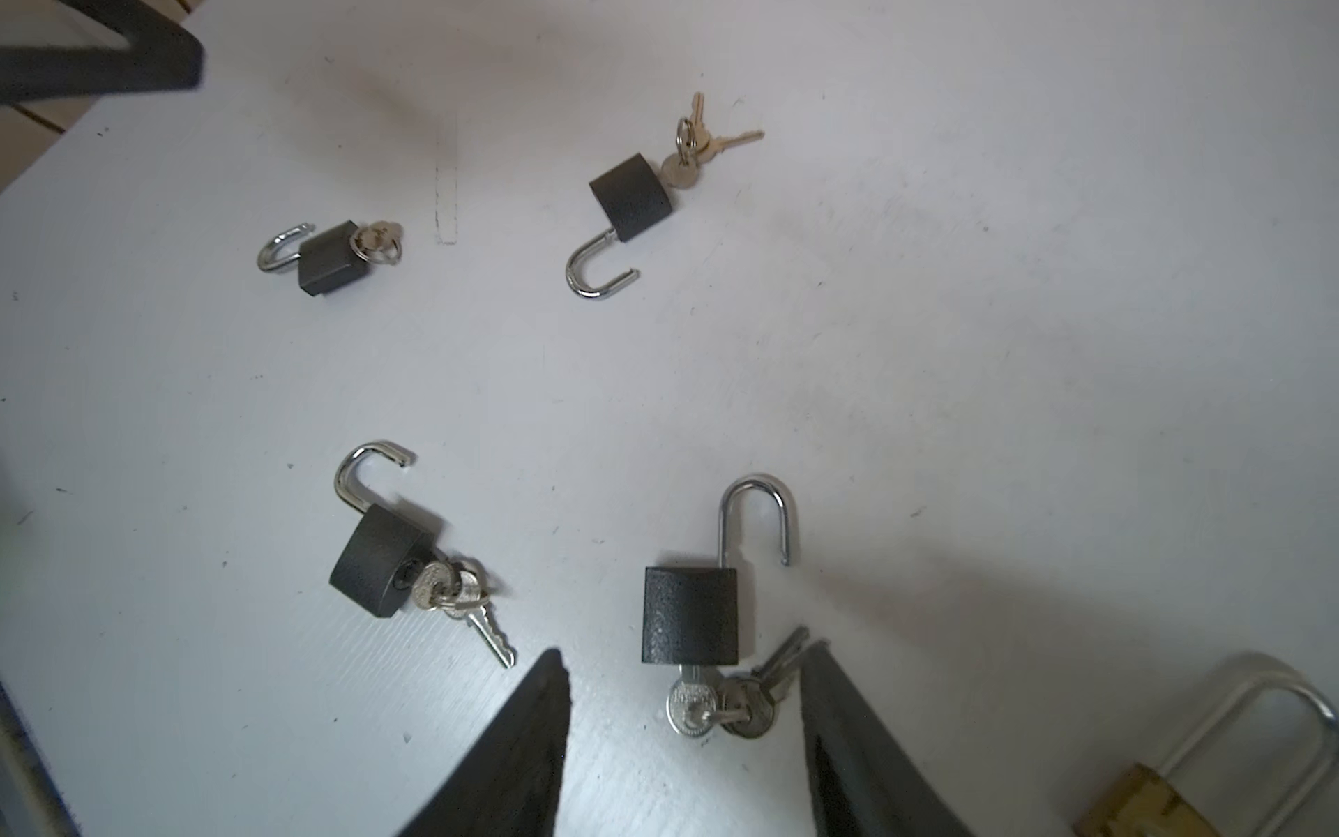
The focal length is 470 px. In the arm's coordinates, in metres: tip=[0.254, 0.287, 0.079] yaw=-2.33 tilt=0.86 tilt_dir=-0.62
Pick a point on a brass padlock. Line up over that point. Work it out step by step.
Brass padlock: at (1138, 807)
Where the gripper would land: (710, 649)
Gap right in the image ≈ 0.111 m
Gap up in the image ≈ -0.034 m
Image right, in the arm's axes = (cos(yaw), sin(yaw)) = (cos(-2.33), sin(-2.33)) = (-0.688, -0.725)
Image up, in the arm's axes = (-sin(yaw), cos(yaw)) = (0.725, -0.688)
Move = gap right * image right + gap up * image up = 0.111 * (-0.688, -0.725) + (-0.034) * (0.725, -0.688) = (-0.101, -0.057) m
Target = tip + move = (0.254, 0.287) + (-0.101, -0.057) = (0.153, 0.230) m
Distance to move = sqrt((-0.101)^2 + (-0.057)^2) = 0.116 m
Lined up before moving (within 0.02 m)? 0.116 >= 0.02, so no
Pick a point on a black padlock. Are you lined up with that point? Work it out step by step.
Black padlock: at (691, 616)
Where the gripper would land: (710, 649)
Gap right in the image ≈ -0.006 m
Gap up in the image ≈ 0.009 m
Image right, in the arm's axes = (cos(yaw), sin(yaw)) = (cos(-2.33), sin(-2.33)) = (-0.688, -0.725)
Image up, in the arm's axes = (-sin(yaw), cos(yaw)) = (0.725, -0.688)
Move = gap right * image right + gap up * image up = -0.006 * (-0.688, -0.725) + 0.009 * (0.725, -0.688) = (0.011, -0.002) m
Target = tip + move = (0.254, 0.287) + (0.011, -0.002) = (0.265, 0.285) m
Distance to move = sqrt(0.011^2 + (-0.002)^2) = 0.011 m
Lined up (within 0.02 m)? 0.011 < 0.02, so yes
